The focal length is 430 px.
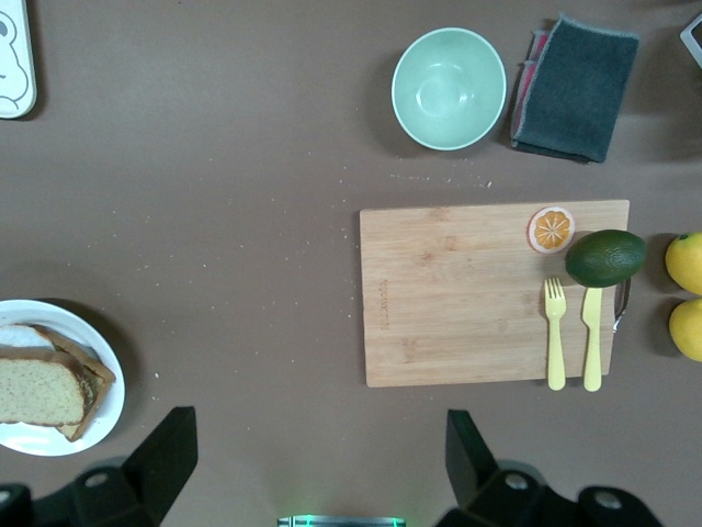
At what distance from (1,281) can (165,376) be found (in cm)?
23.8

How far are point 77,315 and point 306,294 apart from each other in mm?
306

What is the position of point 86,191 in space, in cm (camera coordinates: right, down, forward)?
(-32.7, -9.0, 51.4)

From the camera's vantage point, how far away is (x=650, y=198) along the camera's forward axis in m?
0.520

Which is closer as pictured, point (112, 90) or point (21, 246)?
point (112, 90)

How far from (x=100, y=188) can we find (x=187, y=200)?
0.348ft

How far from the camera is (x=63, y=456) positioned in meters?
0.611

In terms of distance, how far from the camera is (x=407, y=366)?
560 millimetres

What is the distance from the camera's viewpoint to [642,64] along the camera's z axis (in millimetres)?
482

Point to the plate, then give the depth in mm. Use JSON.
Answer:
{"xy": [101, 349], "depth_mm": 537}

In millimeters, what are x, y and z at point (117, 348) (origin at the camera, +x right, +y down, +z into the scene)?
(-318, 112, 568)

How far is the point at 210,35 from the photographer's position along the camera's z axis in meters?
0.472

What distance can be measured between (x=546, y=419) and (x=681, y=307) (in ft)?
0.749

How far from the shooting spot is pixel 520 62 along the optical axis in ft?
1.578

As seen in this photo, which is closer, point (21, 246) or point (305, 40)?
point (305, 40)

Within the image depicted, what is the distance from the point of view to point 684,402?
23.36 inches

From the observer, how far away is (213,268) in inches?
21.25

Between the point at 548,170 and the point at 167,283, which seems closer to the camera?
the point at 548,170
